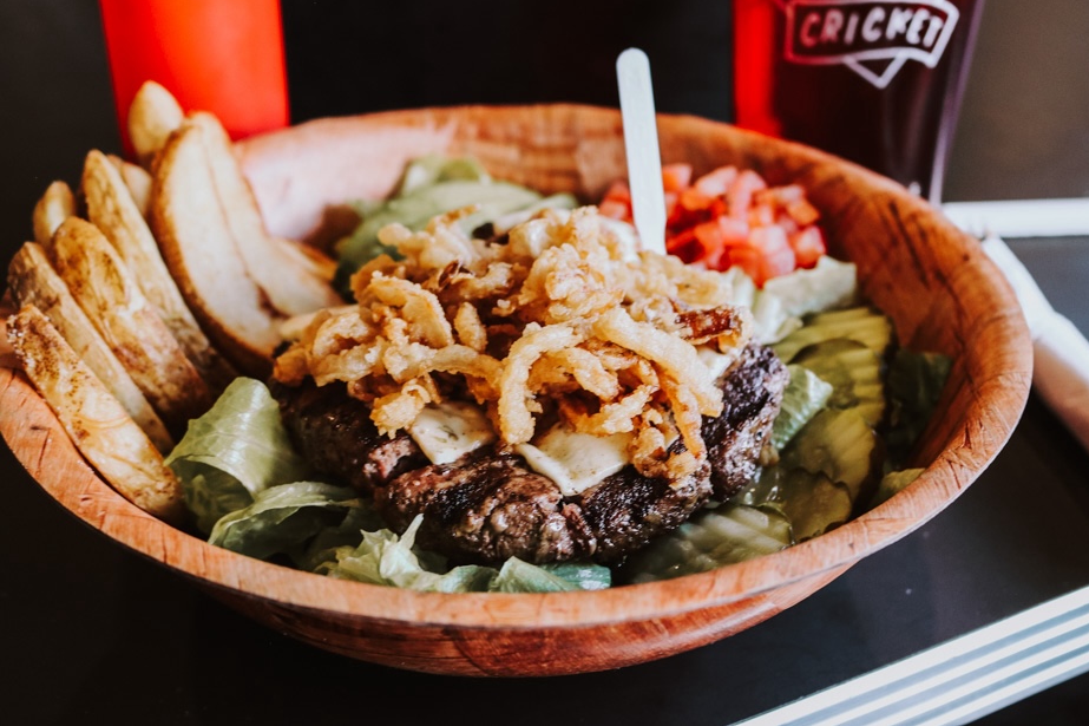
> Which is closer: the spot at pixel column 661, row 380, the spot at pixel column 739, row 145?
the spot at pixel column 661, row 380
> Of the two, the spot at pixel column 313, row 231 and the grilled burger patty, which is closest to the camera?
the grilled burger patty
> At what distance from the camera does the spot at pixel column 795, row 351 appear? Roughly is fine.
46 centimeters
> Give me the direct distance from the grilled burger patty at column 523, row 496 to the spot at pixel column 661, row 380. Roughly is fine.
5 centimeters
